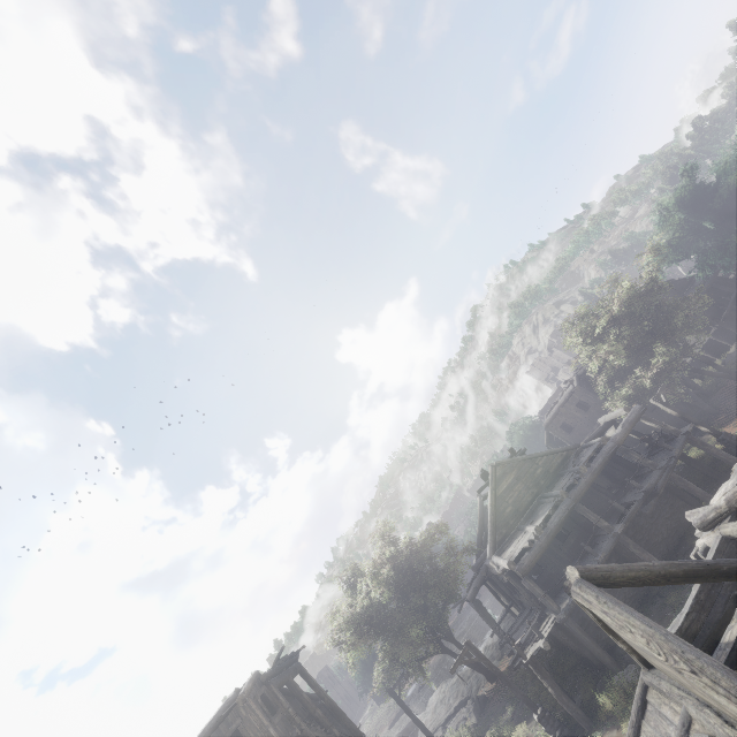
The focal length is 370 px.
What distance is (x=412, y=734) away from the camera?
4294cm

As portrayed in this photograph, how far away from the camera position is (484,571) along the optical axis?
76.6 feet

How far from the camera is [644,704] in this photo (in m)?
9.45

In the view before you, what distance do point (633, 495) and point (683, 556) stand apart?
3.15 meters

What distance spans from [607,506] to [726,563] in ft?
43.8

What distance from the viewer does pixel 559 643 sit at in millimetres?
21000

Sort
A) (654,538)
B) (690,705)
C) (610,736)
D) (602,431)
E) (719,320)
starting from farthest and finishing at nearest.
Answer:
(719,320) > (602,431) > (654,538) > (610,736) > (690,705)

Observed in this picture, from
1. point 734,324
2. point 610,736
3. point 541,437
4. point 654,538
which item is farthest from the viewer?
point 541,437

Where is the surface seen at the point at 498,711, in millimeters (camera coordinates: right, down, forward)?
(7778, 20569, 22125)

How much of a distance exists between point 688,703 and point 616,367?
2363 cm

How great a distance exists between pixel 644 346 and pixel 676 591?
16.9 metres

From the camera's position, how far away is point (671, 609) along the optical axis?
15484 millimetres

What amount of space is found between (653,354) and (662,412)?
6.48 meters

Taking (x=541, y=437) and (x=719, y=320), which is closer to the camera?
(x=719, y=320)

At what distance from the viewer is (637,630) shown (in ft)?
20.1

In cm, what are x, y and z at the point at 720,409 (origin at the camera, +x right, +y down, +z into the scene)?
(2537, 295, 2658)

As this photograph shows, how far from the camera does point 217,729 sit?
1608cm

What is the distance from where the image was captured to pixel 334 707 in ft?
69.1

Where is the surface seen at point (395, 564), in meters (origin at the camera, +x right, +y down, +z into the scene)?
(2.02, 14.67, 27.53)

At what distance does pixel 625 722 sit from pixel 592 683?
3976 millimetres

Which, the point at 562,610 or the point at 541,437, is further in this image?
the point at 541,437

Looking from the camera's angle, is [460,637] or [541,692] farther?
[460,637]

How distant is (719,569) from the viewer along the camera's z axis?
8164mm
